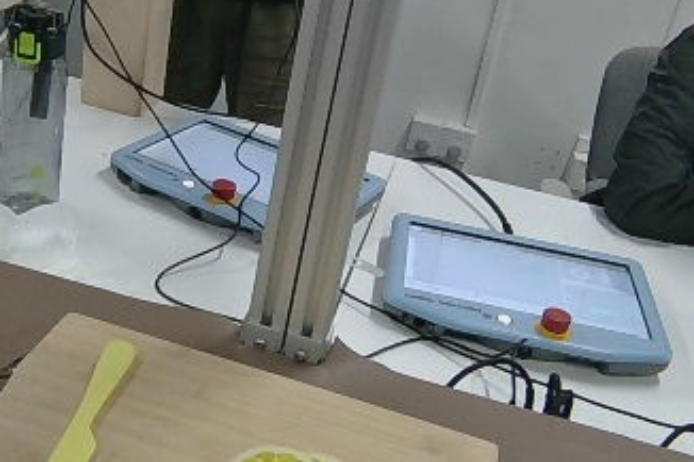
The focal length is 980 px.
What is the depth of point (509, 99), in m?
2.613
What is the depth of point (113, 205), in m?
1.167
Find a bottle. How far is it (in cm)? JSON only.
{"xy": [35, 60], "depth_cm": 101.4}
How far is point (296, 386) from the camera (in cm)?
70.3
